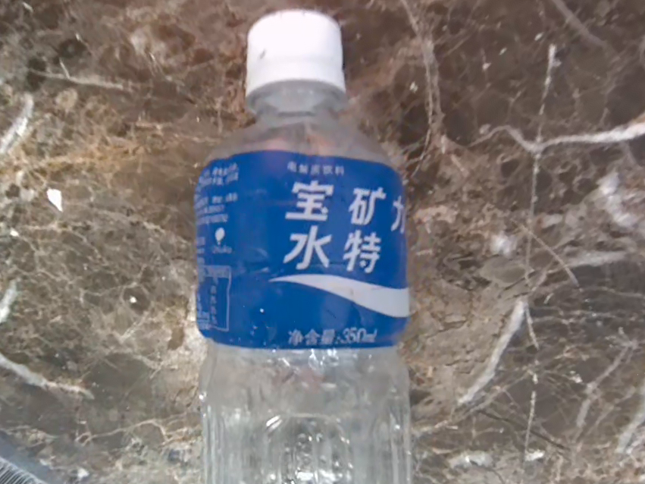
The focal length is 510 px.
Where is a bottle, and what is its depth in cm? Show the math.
Location: (300, 187)
Endpoints: (208, 340), (400, 335)
Size in the image = sqrt((400 - 208)^2 + (340 - 335)^2) = 192 px
Physical size: about 5.1 cm
Distance from the camera = focal length * physical size / size in the image = 510 * 5.1 / 192 = 13.5 cm
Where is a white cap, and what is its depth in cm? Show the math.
Location: (295, 39)
Endpoints: (247, 54), (341, 48)
Size in the image = sqrt((341 - 247)^2 + (54 - 48)^2) = 94 px
Physical size: about 2.8 cm
Distance from the camera = focal length * physical size / size in the image = 510 * 2.8 / 94 = 15.2 cm
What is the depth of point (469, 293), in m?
0.19
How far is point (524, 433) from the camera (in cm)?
18.1
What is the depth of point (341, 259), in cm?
12.8
